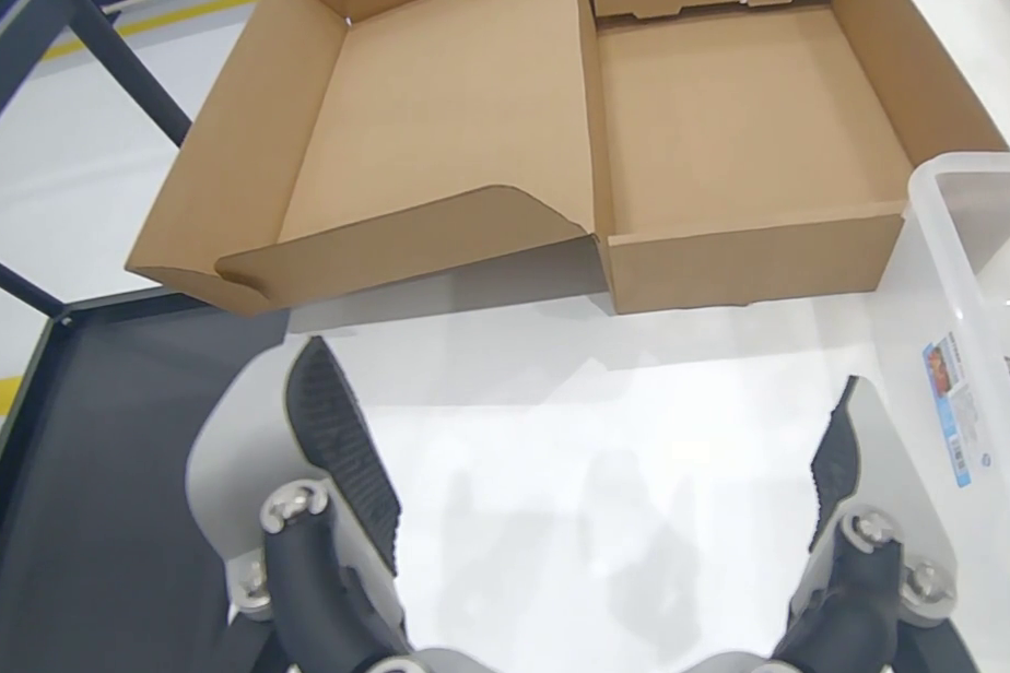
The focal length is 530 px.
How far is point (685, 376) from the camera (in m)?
0.279
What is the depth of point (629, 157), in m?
0.350
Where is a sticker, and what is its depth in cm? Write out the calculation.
Pixel: (955, 403)
Edge pixels: (938, 342), (973, 468)
Size in the image = √((973 - 938)² + (468 - 342)²) = 131 px
Real size ≈ 4.9 cm
Depth = focal length × real size / size in the image = 530 × 4.9 / 131 = 19.8 cm
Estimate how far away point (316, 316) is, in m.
0.326
